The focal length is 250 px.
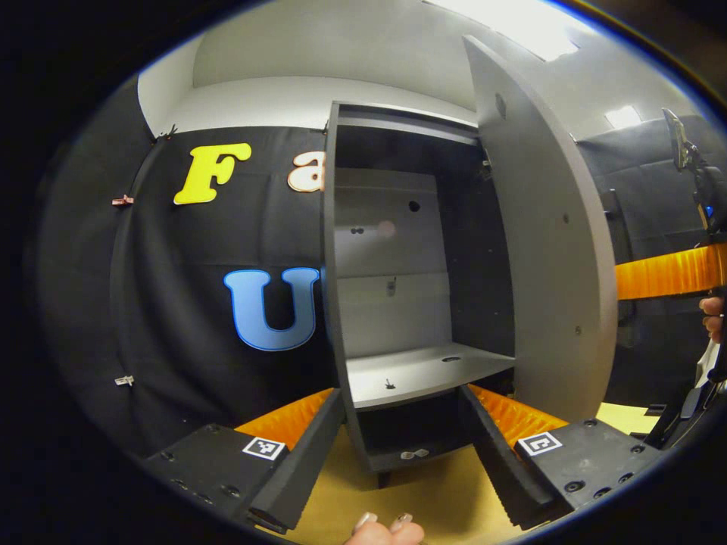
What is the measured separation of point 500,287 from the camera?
0.474 metres

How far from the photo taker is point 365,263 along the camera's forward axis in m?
0.665

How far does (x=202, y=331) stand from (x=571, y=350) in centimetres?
100.5

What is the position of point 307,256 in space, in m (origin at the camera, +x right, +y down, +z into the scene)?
(-0.198, -0.065, 0.842)

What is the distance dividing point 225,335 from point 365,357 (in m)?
0.489

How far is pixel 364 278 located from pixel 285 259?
326 millimetres

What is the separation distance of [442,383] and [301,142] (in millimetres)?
1126

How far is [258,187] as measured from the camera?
83.2cm

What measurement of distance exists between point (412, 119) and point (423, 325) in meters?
0.626

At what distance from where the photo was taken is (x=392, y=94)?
4.020ft

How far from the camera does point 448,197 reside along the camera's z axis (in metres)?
0.673

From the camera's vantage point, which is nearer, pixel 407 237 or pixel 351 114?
pixel 351 114

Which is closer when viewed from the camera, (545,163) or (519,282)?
(545,163)

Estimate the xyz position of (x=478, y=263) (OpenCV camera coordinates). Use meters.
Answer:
(0.287, -0.026, 0.556)

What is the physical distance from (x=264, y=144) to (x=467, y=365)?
3.832ft

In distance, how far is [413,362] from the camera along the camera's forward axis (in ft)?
1.749

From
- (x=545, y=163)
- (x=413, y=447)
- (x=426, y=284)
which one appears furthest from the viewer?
(x=426, y=284)

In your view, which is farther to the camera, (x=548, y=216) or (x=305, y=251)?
(x=305, y=251)

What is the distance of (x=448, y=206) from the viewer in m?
0.681

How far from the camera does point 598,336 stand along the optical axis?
0.226 metres

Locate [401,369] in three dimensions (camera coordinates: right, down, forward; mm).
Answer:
(80, 246, 493)

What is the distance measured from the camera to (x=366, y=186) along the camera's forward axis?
0.694 m

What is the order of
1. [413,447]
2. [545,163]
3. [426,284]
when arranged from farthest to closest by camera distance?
[426,284] > [413,447] > [545,163]
